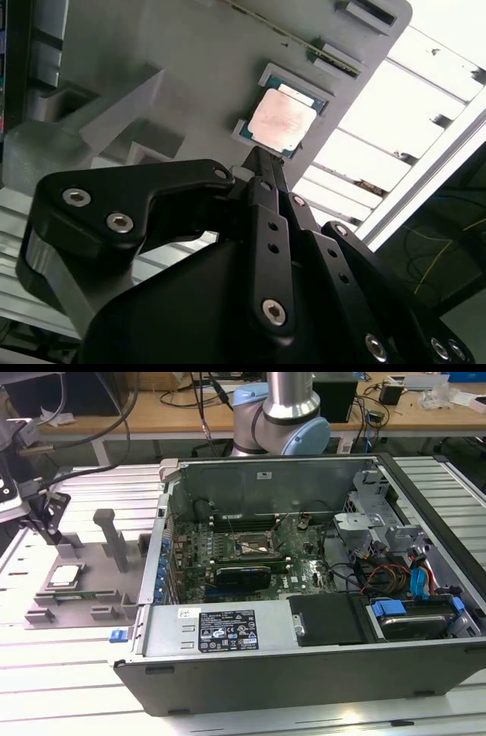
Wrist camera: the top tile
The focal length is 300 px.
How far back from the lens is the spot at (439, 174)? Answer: 268 millimetres
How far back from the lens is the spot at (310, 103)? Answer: 223 millimetres
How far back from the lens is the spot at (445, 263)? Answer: 1407 millimetres
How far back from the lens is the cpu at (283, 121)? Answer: 230 millimetres
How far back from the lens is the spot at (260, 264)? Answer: 75 millimetres
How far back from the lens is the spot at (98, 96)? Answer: 243 millimetres
